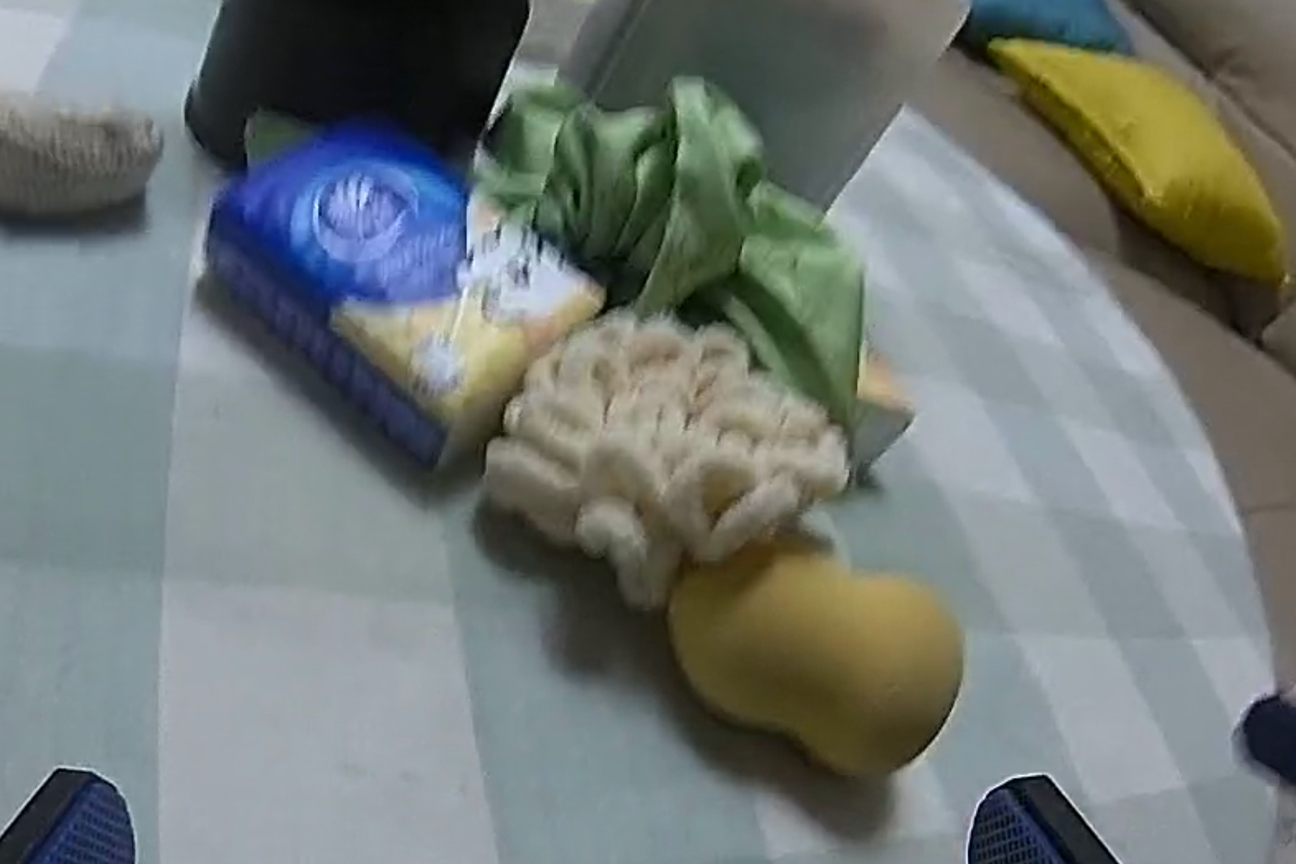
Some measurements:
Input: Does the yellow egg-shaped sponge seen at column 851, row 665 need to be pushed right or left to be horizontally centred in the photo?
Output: left
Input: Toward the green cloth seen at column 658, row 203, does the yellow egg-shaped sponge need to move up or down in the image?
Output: up
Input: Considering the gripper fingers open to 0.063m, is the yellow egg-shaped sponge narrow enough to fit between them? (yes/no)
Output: yes
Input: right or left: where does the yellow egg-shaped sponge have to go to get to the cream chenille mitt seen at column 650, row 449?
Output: left
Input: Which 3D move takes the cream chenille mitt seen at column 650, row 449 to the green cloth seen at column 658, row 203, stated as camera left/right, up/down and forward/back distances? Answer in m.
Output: right: 0.007 / up: 0.057 / forward: 0.041
